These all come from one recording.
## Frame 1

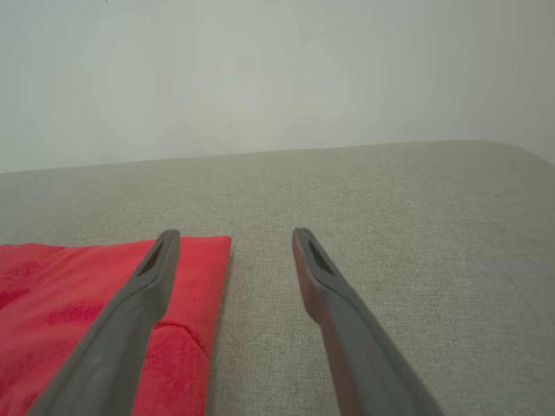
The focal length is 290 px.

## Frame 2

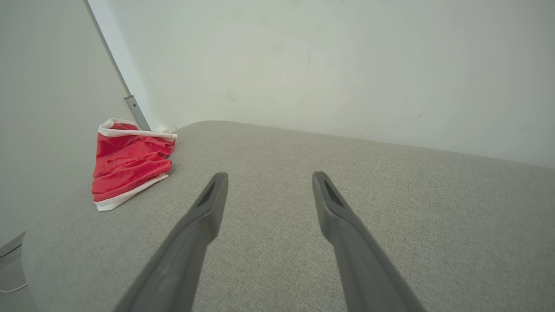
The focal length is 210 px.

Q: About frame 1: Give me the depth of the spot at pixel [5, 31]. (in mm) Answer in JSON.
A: {"result_mm": 462}
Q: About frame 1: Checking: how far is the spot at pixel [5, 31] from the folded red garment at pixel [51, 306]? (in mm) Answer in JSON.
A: {"result_mm": 622}
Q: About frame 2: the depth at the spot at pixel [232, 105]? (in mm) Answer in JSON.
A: {"result_mm": 731}
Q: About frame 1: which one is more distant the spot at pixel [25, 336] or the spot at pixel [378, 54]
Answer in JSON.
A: {"result": "spot at pixel [378, 54]"}
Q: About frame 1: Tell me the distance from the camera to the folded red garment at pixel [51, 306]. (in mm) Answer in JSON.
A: {"result_mm": 163}
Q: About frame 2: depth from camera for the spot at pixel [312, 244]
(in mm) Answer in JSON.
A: {"result_mm": 213}
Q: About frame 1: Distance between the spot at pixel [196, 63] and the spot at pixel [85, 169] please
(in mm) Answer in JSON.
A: {"result_mm": 261}
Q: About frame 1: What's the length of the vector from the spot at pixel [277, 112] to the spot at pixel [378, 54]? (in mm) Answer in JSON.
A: {"result_mm": 183}
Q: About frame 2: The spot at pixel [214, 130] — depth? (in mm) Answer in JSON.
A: {"result_mm": 524}
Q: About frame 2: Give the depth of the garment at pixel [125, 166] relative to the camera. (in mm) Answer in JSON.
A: {"result_mm": 349}
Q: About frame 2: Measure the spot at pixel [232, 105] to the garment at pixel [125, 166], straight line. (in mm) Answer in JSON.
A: {"result_mm": 438}
